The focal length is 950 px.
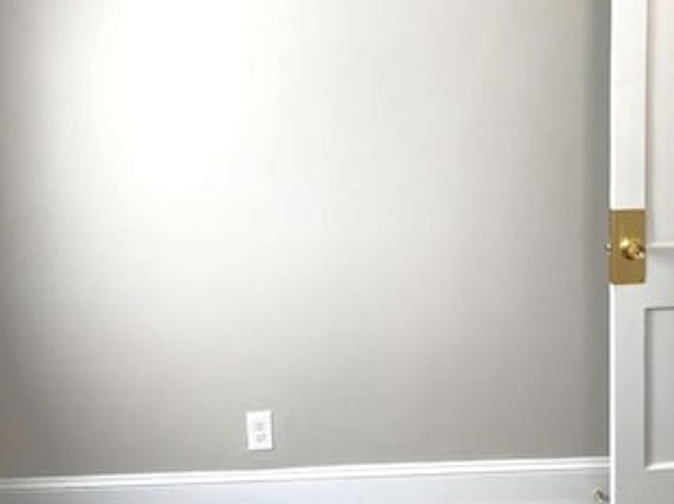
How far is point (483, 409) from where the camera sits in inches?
120

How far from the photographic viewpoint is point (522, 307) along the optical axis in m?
2.97

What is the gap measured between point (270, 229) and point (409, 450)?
830mm

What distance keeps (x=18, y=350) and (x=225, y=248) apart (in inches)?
27.5

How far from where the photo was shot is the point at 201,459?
10.2 feet

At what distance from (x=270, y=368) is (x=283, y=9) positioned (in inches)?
43.3

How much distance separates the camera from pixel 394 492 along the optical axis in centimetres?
309

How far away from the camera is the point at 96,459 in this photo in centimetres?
311

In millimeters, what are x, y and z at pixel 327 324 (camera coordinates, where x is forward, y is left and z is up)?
(2995, 26, -221)

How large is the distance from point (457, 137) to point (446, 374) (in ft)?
2.45

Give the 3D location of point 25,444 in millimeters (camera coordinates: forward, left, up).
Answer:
(3106, 948, -581)

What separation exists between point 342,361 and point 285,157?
66cm

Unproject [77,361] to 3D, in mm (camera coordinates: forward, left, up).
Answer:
(3050, 786, -327)

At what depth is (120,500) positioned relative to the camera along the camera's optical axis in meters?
3.12

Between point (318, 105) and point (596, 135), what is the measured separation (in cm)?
86

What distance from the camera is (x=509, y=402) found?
303cm

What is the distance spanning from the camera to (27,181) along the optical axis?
292 centimetres

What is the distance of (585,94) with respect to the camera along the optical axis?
2817 mm
